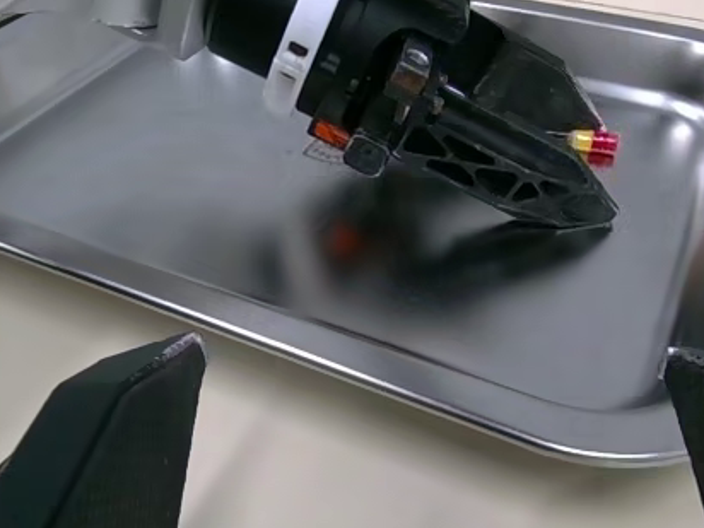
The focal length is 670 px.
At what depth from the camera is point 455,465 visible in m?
0.158

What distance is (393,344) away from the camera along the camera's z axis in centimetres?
18.7

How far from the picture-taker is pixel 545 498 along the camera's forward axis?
5.90 inches

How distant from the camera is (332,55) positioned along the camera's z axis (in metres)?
0.192

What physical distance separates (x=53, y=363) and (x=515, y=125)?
0.487 feet

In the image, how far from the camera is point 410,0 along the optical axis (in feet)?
0.617

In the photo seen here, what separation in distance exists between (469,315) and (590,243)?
5.2 centimetres

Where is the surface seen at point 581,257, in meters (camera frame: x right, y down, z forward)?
(0.073, -0.002, 0.209)

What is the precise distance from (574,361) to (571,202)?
0.055 m

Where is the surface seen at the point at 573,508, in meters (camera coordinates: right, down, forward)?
(0.051, 0.056, 0.147)

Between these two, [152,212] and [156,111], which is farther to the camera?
[156,111]

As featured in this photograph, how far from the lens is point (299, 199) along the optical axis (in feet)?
0.780

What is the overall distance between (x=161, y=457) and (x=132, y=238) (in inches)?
6.16

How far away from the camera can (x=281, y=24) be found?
0.194 meters

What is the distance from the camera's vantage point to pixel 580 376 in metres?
0.174

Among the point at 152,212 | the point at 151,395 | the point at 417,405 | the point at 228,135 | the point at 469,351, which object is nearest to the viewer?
the point at 151,395

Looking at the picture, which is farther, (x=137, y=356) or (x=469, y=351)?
(x=469, y=351)

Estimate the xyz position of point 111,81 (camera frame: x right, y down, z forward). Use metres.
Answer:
(-0.104, -0.079, 0.302)

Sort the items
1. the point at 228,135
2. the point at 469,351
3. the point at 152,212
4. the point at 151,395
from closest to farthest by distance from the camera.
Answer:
the point at 151,395
the point at 469,351
the point at 152,212
the point at 228,135

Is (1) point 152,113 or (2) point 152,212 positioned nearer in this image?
(2) point 152,212

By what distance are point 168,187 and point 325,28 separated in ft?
0.301

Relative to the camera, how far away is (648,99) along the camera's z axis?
0.878 ft

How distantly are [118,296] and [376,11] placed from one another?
0.105m
